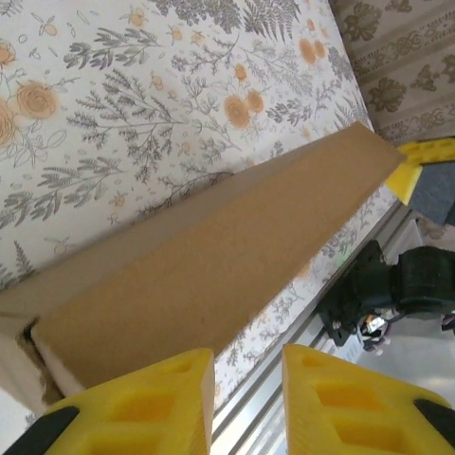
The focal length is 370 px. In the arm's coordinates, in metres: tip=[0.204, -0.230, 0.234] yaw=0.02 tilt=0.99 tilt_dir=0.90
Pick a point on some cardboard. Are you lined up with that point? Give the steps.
Cardboard: pixel (173, 284)
Spot straight below the gripper: (158, 354)
Error right in the picture ~ 0.009 m
Error up in the picture ~ 0.024 m
Picture right, in the arm's axes = (cos(yaw), sin(yaw)) = (cos(0.02), sin(0.02)) = (1.000, 0.020)
Picture up, in the arm's axes = (-sin(yaw), cos(yaw)) = (-0.020, 1.000)
Move = error right * picture right + error up * picture up = 0.009 * (1.000, 0.020) + 0.024 * (-0.020, 1.000) = (0.009, 0.024) m
Goal = tip + move = (0.204, -0.230) + (0.009, 0.024) = (0.213, -0.206) m
Length of the move = sqrt(0.009**2 + 0.024**2) = 0.026 m
Lined up (within 0.02 m)? 0.026 >= 0.02, so no
